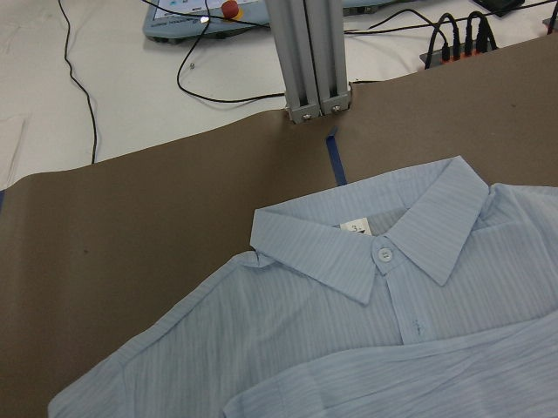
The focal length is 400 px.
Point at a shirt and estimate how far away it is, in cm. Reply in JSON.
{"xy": [456, 260], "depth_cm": 34.4}
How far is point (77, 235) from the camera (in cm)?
43.7
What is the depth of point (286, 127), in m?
0.448
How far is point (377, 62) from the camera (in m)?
0.608
